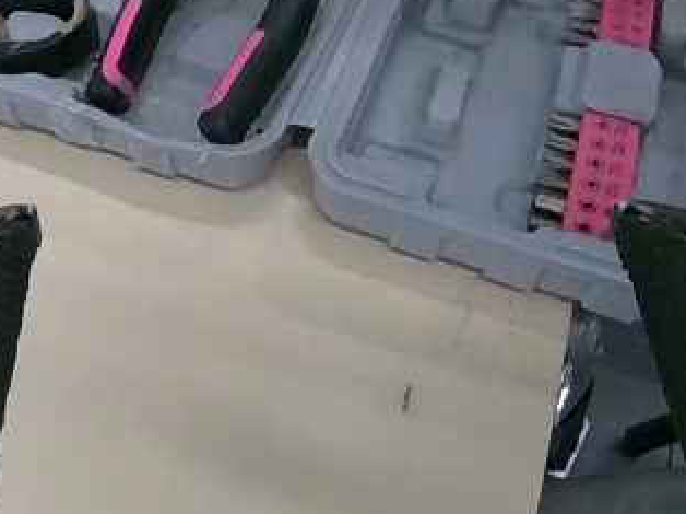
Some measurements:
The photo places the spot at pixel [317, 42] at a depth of two hundred sixty-two millimetres.
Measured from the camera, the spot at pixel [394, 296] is two hundred twenty-nine millimetres away.
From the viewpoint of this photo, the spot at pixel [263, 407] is two hundred nine millimetres away.
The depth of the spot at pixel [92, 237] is two hundred twenty-nine millimetres.
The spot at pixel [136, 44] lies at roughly two hundred thirty-six millimetres from the camera.
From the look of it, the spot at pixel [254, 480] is one hundred ninety-nine millimetres from the camera.
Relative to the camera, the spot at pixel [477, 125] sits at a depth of two hundred fifty-five millimetres.
